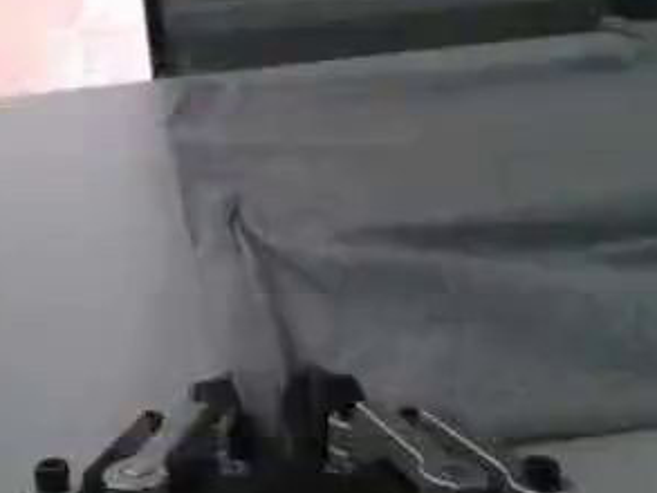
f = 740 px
- What's the depth to the surface at (521, 346), in inches?
- Approximately 9.5 in.
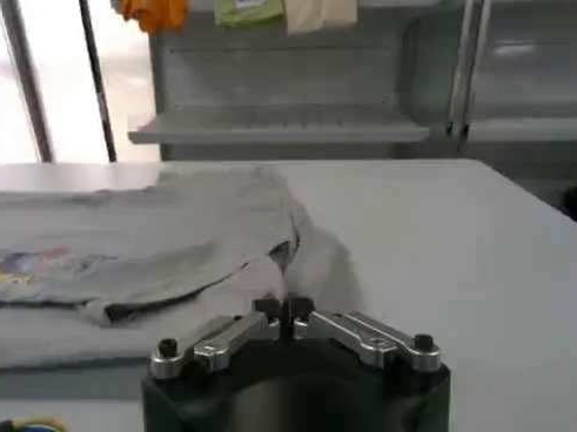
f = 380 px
- What's the depth to the surface at (138, 193), in inches?
- Approximately 18.3 in.
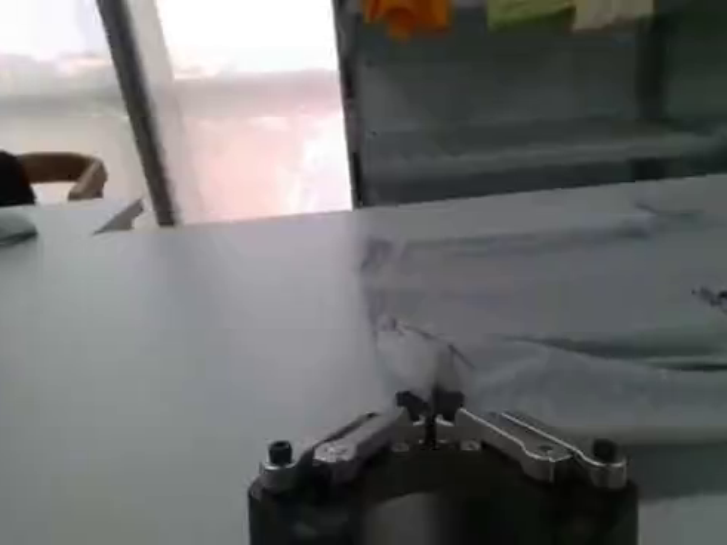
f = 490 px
- What's the depth to the surface at (566, 114), in inches?
- Approximately 58.3 in.
